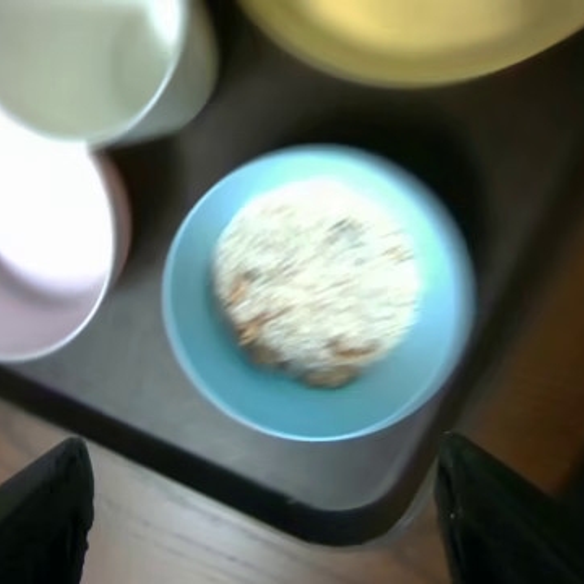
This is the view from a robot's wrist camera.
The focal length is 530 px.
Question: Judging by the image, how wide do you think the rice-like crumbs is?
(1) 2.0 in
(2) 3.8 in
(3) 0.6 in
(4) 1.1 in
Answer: 2

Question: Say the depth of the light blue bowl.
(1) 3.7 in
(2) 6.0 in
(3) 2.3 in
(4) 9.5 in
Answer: 4

